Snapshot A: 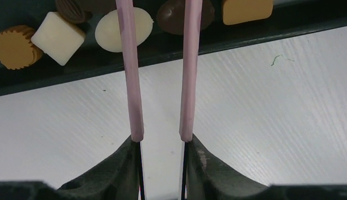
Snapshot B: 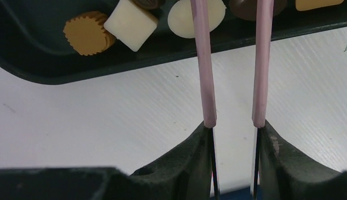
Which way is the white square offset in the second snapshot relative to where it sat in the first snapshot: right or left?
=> Right.
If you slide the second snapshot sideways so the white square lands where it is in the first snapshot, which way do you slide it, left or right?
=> Left.
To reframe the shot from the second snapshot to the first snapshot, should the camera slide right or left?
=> Right.
